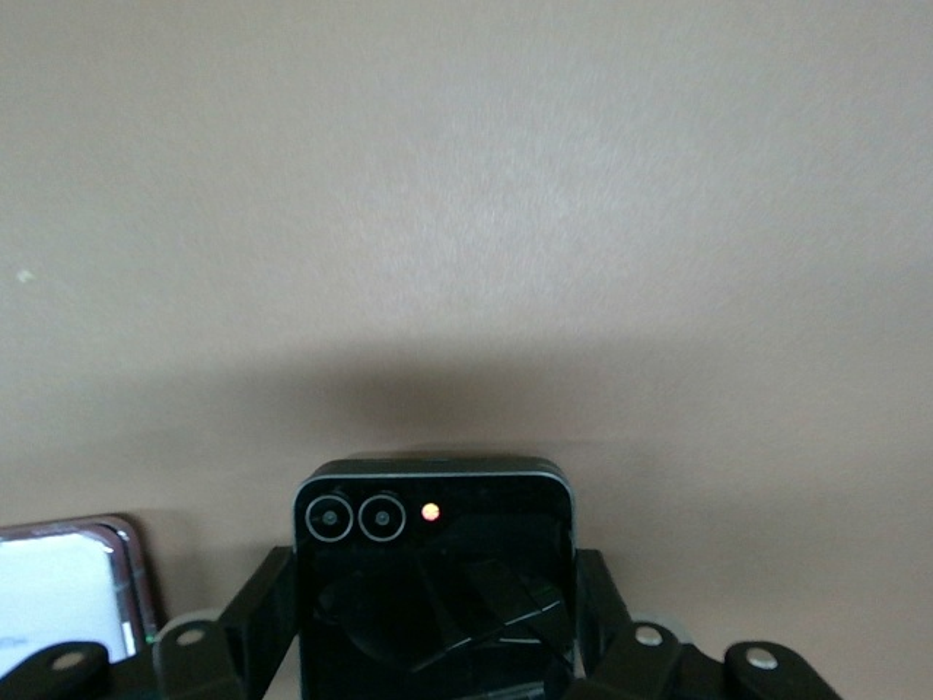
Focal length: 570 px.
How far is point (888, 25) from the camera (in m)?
0.158
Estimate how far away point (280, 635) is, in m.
0.139
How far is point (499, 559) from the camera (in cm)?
13.9
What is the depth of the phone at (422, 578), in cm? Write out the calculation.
Physical size: about 6.8 cm
Opposite edges: (298, 578), (573, 578)
Apparent size = 573 - 298 = 275 px
Depth = focal length * physical size / apparent size = 570 * 6.8 / 275 = 14.1 cm
